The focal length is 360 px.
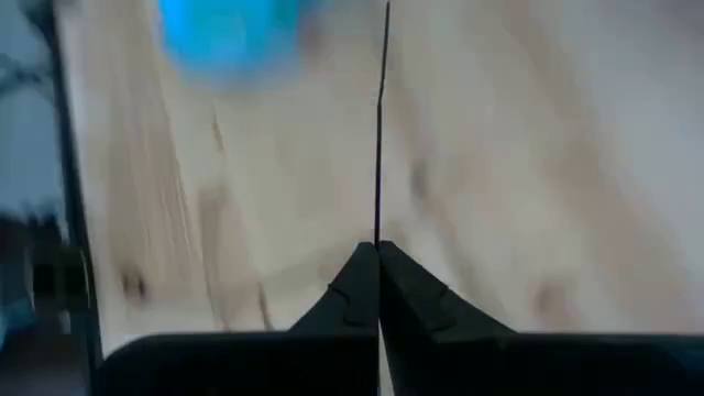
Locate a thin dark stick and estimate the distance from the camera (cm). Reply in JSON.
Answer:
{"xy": [378, 131], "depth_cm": 28.2}

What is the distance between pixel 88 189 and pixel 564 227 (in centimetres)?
39.0

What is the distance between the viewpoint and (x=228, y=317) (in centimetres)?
26.5

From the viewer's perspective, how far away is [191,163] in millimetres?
305

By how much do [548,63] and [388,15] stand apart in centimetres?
13.6

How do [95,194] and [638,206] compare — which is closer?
[638,206]

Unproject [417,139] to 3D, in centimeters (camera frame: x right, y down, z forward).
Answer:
(5.0, -4.4, 27.5)

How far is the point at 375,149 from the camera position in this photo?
27.9cm

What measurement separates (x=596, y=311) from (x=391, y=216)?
0.144 meters

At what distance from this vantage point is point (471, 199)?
255mm

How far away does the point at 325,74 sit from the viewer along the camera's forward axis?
30.5 cm

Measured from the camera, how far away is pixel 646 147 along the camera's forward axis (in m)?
0.242

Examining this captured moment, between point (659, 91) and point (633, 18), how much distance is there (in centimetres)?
6.4

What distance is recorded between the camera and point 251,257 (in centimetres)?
27.4

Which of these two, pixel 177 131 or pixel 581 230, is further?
pixel 177 131

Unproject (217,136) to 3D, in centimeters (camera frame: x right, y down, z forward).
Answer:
(-11.8, -5.1, 30.8)

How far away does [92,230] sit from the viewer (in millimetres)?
306
